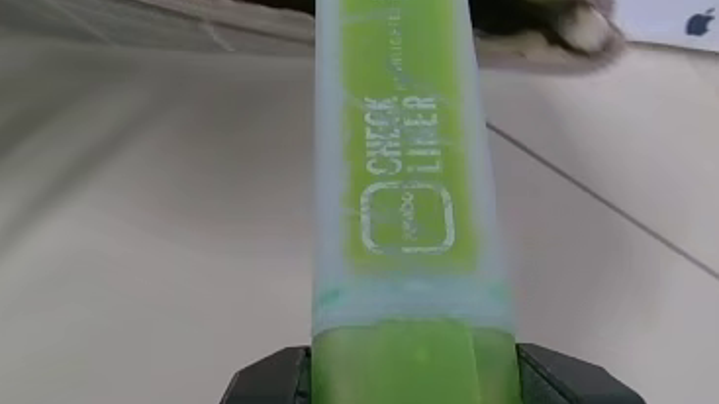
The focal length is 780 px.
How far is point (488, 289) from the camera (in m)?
0.093
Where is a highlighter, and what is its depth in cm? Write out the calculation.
Location: (414, 303)
Edges: (314, 291), (508, 289)
Span in pixels = √((508 - 314)² + (291 - 289)²) = 194 px
True span ≈ 2.4 cm
Distance from the camera = focal length · true span / span in pixels = 780 · 2.4 / 194 = 9.6 cm
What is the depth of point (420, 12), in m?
0.119
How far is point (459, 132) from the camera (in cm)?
10.7
